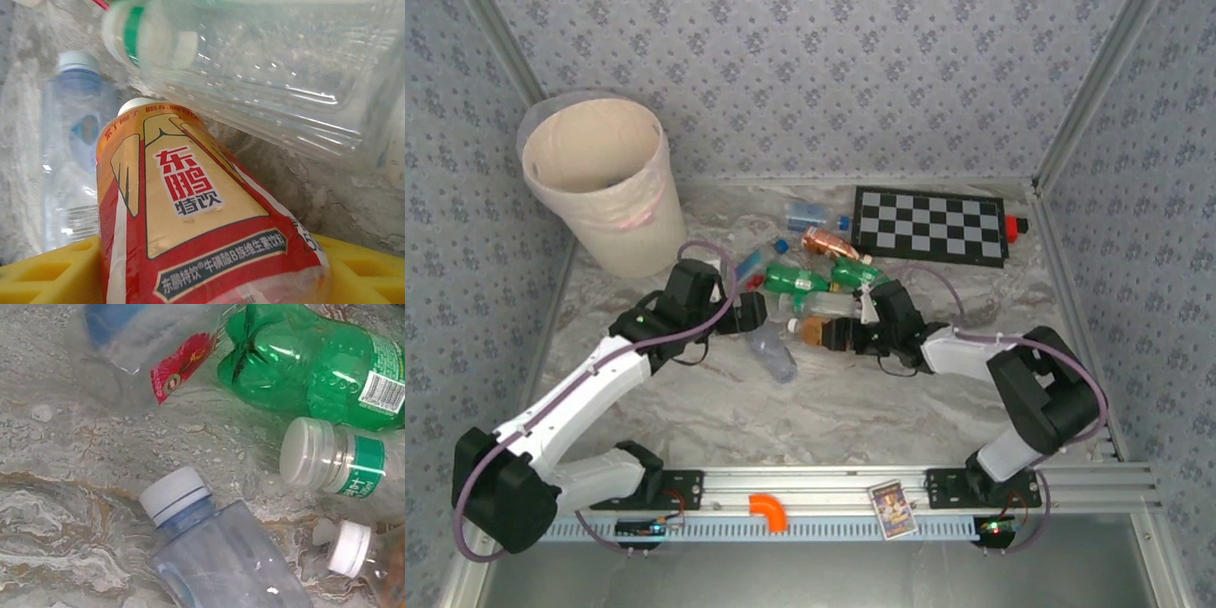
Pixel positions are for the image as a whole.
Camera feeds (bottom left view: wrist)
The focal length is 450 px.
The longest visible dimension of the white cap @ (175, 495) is 31 millimetres.
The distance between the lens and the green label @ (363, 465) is 247 millimetres.
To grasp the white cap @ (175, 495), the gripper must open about 18 millimetres.
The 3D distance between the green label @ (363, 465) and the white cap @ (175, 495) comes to 104 millimetres.
